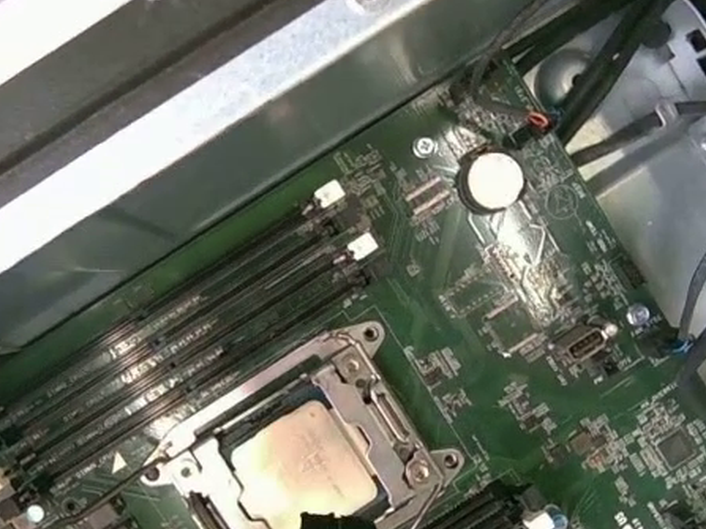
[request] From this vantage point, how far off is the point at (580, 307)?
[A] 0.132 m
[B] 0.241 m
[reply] [B]
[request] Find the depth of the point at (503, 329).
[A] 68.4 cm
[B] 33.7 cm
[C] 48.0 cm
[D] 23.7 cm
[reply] [D]
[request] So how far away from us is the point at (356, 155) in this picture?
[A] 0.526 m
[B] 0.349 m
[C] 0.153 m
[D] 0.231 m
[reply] [D]
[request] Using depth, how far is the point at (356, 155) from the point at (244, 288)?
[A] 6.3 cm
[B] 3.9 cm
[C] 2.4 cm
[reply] [A]
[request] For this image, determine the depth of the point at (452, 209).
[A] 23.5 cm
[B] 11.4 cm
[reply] [A]
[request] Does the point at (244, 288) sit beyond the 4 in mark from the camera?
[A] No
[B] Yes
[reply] [B]
